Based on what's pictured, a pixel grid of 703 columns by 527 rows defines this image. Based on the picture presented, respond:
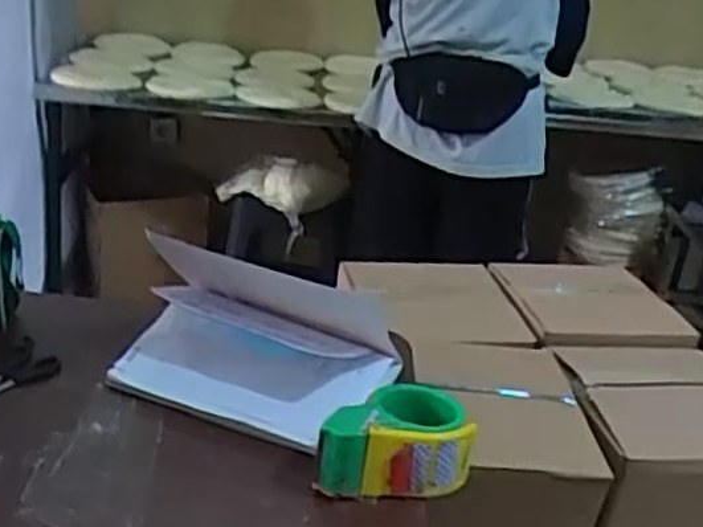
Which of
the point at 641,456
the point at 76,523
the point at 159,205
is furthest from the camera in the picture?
the point at 159,205

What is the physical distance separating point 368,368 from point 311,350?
0.072m

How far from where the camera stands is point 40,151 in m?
1.890

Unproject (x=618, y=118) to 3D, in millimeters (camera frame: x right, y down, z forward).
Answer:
(628, -341, 2037)

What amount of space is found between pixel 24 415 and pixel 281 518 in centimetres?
25.9

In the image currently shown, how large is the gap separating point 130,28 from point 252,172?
0.766 m

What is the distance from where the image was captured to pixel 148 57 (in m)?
2.164

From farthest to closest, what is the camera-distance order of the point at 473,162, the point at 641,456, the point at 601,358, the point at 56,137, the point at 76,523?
1. the point at 56,137
2. the point at 473,162
3. the point at 601,358
4. the point at 641,456
5. the point at 76,523

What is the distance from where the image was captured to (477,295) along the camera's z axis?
1211 millimetres

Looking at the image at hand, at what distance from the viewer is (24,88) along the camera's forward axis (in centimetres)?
180.4

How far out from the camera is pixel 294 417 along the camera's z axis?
0.790 metres

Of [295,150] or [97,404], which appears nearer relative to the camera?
[97,404]

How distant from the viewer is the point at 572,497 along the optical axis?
918 millimetres

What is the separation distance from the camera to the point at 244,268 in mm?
796

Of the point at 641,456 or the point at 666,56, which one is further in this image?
the point at 666,56

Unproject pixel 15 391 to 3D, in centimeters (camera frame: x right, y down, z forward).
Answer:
(-31.4, 11.9, 79.3)

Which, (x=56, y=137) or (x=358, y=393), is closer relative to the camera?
(x=358, y=393)

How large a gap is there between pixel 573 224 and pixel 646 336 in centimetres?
109.3

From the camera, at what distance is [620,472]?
3.056 ft

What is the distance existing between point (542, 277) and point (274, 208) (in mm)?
885

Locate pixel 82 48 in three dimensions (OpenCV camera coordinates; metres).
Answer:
(-0.668, -0.534, 2.113)

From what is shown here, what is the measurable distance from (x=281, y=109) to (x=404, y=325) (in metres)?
0.971

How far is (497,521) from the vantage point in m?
0.923
